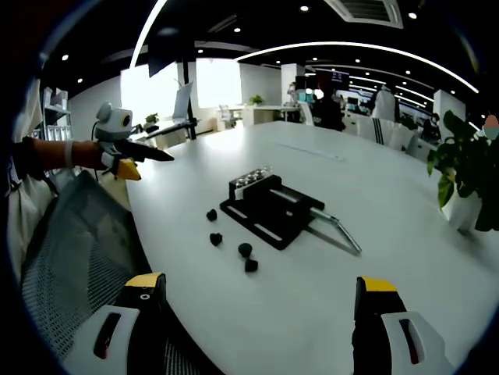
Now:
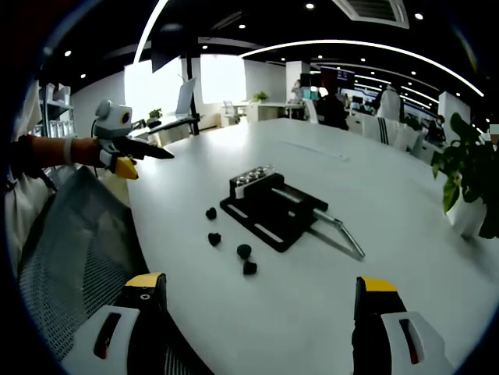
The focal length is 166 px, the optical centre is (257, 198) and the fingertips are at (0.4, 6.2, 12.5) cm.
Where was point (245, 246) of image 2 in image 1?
[246, 245]
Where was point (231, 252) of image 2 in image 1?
[233, 251]
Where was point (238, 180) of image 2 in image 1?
[237, 182]
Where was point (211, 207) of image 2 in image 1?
[212, 209]
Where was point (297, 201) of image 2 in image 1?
[294, 201]
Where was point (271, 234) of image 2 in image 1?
[270, 233]
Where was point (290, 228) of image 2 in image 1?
[288, 227]
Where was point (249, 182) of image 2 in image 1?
[247, 184]
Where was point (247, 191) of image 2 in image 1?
[246, 192]
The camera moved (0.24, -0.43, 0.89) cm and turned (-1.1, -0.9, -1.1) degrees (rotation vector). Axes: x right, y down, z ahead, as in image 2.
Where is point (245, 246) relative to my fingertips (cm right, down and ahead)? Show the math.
In image 1: (246, 245)
Lens distortion: small
With the camera's turn undone = (246, 245) rotated by (1.1, 0.9, 1.1) degrees = (248, 241)
Parallax in y = 241 - 246 = -5 px, too small to triangulate
Depth by eye ~ 20.7 cm
Right of the camera = (x - centre x) * depth / focal length = (245 - 257) * 20.7 / 166 = -1.5 cm
Down from the camera = (y - centre y) * depth / focal length = (246 - 198) * 20.7 / 166 = 6.0 cm
From the fingertips = (right, down, depth) - fingertips = (-1.5, 6.0, 20.7) - (0.4, 6.2, 12.5) = (-1.9, -0.2, 8.2) cm
Between the fingers? no
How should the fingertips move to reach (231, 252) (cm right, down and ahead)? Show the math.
In image 1: (233, 251)
Lens distortion: small
With the camera's turn undone = (233, 251) rotated by (1.1, 0.9, 1.1) degrees = (235, 247)
Parallax in y = 247 - 252 = -5 px, too small to triangulate
Depth by eye ~ 21.7 cm
Right of the camera ~ -3.5 cm
Down from the camera ~ 7.3 cm
From the fingertips = (right, down, depth) - fingertips = (-3.5, 7.3, 21.7) - (0.4, 6.2, 12.5) = (-3.9, 1.1, 9.2) cm
Between the fingers? no
